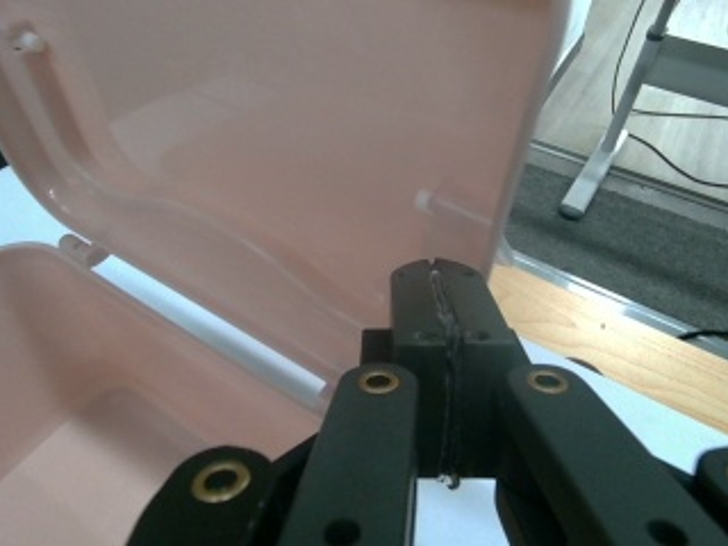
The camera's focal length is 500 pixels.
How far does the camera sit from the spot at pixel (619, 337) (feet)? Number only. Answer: 1.2
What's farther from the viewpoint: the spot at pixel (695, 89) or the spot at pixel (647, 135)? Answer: spot at pixel (647, 135)
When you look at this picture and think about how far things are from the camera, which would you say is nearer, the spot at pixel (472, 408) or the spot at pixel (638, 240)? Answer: spot at pixel (472, 408)
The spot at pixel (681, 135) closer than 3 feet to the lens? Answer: Nope.
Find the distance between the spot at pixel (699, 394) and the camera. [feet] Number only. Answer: 1.1
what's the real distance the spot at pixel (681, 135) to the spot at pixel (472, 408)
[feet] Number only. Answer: 6.3
